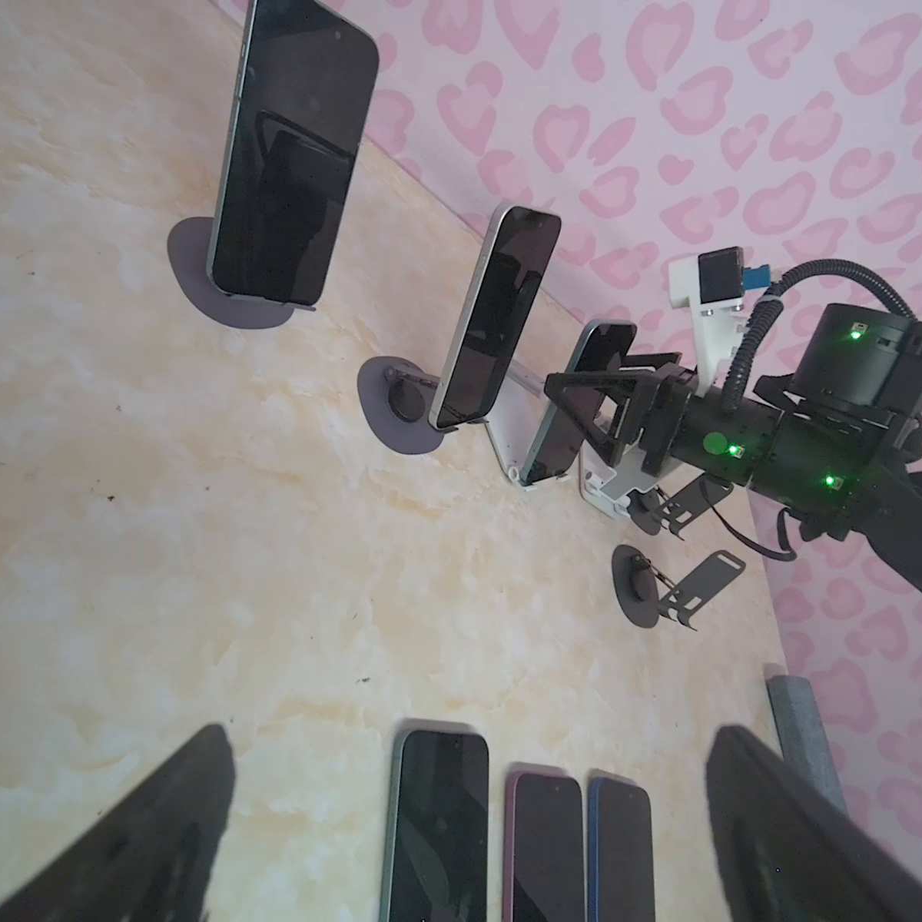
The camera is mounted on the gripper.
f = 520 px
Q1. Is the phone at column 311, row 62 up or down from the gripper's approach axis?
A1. It's up in the gripper's frame.

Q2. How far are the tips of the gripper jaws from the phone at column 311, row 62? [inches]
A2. Something like 12.2 in.

